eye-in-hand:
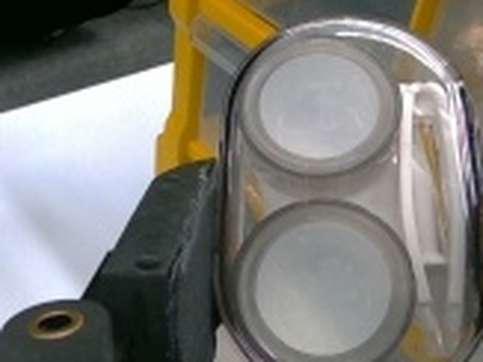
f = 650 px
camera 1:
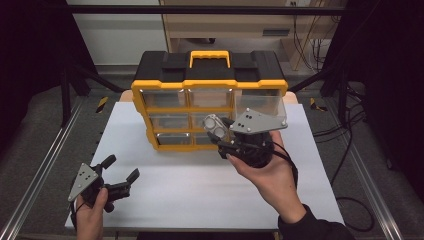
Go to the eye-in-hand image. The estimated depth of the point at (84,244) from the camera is 469 mm.
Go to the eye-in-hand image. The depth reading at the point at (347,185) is 93 mm.
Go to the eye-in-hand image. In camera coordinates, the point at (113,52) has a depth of 1785 mm.
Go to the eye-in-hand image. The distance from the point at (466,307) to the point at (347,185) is 24 mm.
